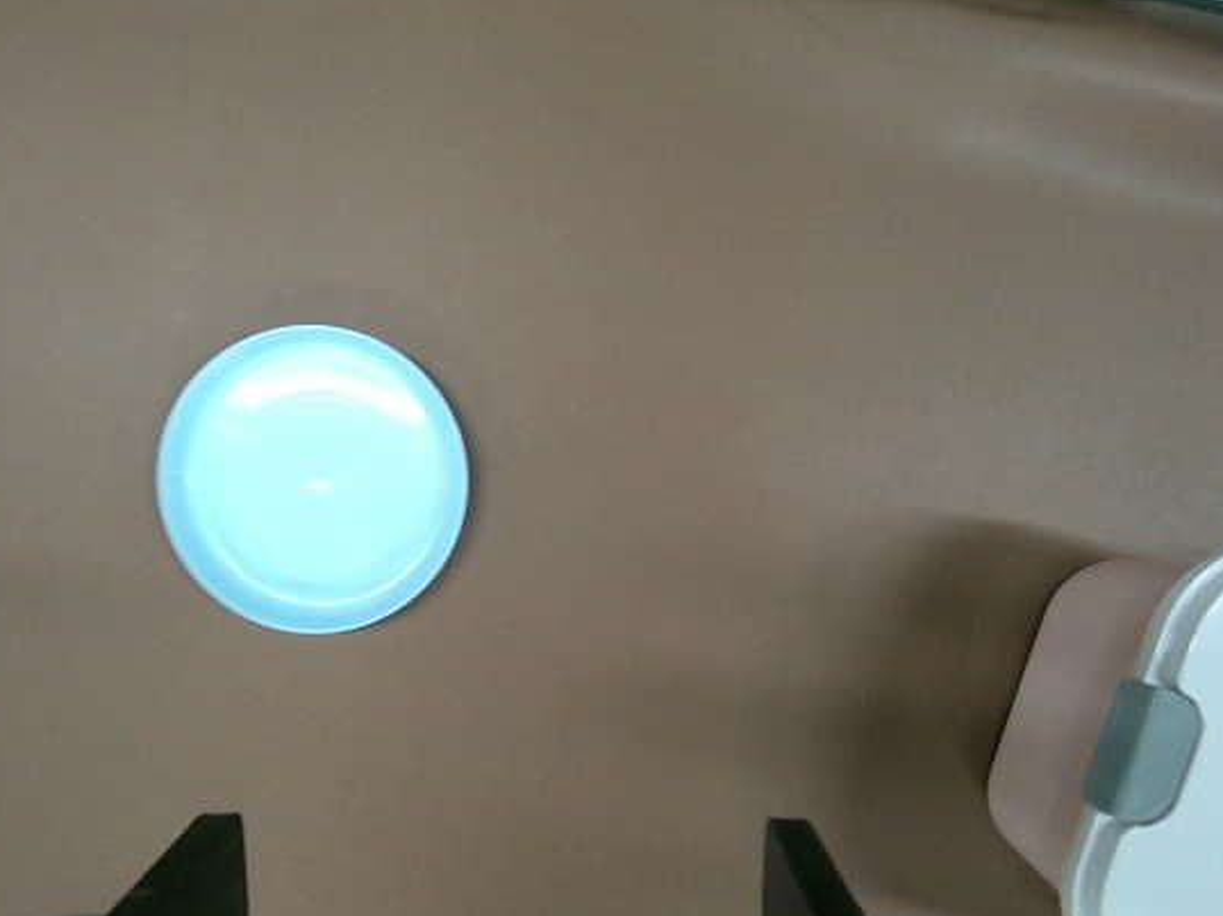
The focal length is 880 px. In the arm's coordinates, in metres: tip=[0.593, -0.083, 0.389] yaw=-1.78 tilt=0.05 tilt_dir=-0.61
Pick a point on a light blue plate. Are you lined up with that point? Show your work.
Light blue plate: at (312, 451)
Where the gripper would land: (533, 605)
Gap right in the picture ~ -0.133 m
Gap up in the picture ~ 0.100 m
Picture right, in the arm's axes = (cos(yaw), sin(yaw)) = (cos(-1.78), sin(-1.78)) = (-0.208, -0.978)
Picture up, in the arm's axes = (-sin(yaw), cos(yaw)) = (0.978, -0.208)
Move = gap right * picture right + gap up * picture up = -0.133 * (-0.208, -0.978) + 0.100 * (0.978, -0.208) = (0.125, 0.109) m
Goal = tip + move = (0.593, -0.083) + (0.125, 0.109) = (0.718, 0.026) m
Length of the move = sqrt(0.125**2 + 0.109**2) = 0.166 m
Lined up (within 0.02 m)? 0.166 >= 0.02, so no
